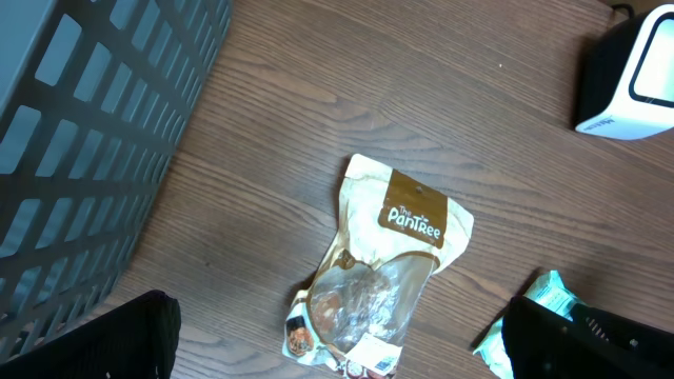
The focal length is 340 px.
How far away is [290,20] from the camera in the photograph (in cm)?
37.3

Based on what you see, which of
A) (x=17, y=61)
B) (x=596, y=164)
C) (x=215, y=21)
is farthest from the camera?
(x=596, y=164)

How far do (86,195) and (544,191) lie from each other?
0.445 m

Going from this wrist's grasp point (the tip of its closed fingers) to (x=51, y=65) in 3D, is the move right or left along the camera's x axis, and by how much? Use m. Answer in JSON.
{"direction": "left", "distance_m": 0.109}

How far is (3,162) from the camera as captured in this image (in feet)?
0.412

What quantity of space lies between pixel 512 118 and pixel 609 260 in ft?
0.698

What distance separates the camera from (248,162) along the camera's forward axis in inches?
14.22

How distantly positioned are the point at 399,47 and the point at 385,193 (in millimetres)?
175

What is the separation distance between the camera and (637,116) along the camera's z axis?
1.174 feet

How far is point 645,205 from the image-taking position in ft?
1.391

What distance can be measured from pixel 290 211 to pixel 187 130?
0.135m

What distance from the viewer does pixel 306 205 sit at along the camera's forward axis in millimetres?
368

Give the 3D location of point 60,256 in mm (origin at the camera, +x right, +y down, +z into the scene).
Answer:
(-161, 38, 195)

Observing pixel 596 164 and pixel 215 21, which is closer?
pixel 215 21

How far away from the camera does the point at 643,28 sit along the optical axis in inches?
13.37

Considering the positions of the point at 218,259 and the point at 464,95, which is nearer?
the point at 218,259

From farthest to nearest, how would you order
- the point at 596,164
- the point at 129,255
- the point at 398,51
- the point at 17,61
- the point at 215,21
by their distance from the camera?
the point at 596,164 > the point at 398,51 > the point at 129,255 > the point at 215,21 > the point at 17,61

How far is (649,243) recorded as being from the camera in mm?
423

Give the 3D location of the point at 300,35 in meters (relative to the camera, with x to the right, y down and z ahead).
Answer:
(-0.042, -0.171, 0.374)

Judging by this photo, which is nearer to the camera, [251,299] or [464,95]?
[251,299]

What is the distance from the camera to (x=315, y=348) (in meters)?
0.332

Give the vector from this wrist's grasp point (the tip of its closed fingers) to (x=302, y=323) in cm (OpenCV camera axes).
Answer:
(-3.4, 9.5, 23.5)

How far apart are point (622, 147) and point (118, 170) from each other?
0.541m

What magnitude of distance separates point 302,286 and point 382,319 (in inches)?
3.59

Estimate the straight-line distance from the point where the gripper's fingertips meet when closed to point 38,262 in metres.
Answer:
0.173

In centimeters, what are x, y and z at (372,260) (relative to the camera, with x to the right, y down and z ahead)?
(3.3, 7.0, 34.2)

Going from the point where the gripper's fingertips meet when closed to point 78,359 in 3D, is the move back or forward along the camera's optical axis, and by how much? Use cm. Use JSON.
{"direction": "back", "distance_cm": 3.3}
